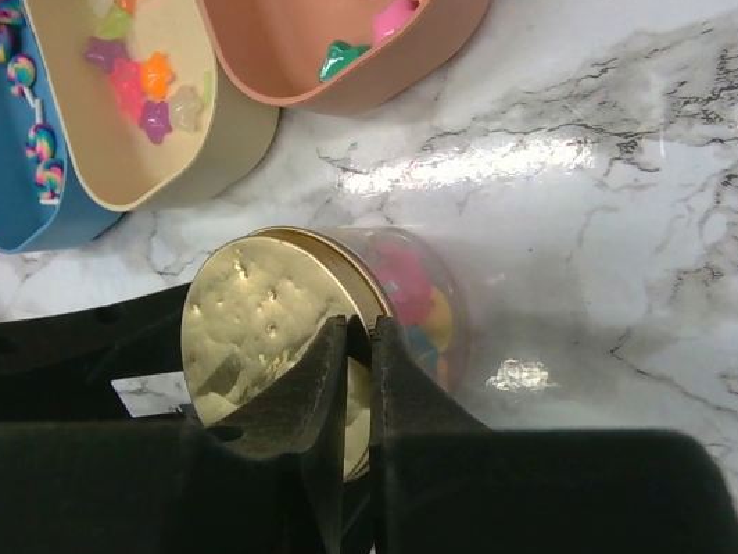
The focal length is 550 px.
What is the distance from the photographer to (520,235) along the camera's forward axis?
19.0cm

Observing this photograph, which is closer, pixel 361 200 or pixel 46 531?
pixel 46 531

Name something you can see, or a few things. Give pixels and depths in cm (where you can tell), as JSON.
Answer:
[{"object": "pink tray", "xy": [402, 63], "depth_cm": 17.5}, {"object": "clear jar", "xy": [430, 329]}]

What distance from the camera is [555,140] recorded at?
179mm

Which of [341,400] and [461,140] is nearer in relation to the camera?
[341,400]

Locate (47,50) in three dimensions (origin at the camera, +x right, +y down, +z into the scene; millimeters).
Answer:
(-154, -108, 259)

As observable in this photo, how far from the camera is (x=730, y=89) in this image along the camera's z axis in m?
0.152

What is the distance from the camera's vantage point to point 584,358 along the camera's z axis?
0.599ft

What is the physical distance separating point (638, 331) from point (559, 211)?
0.046 meters

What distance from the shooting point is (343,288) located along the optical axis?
0.494ft

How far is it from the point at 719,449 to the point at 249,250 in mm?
156

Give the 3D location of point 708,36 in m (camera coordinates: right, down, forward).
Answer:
(0.099, -0.070, 0.153)

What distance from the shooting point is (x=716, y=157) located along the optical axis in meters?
0.155

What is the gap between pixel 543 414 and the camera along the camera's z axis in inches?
7.57

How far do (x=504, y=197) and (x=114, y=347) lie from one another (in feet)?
0.471

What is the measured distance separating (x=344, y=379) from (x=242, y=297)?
0.079 metres

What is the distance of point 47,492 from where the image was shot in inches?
1.28

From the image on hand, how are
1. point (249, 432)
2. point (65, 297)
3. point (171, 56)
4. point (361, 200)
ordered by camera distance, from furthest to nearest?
point (65, 297)
point (171, 56)
point (361, 200)
point (249, 432)
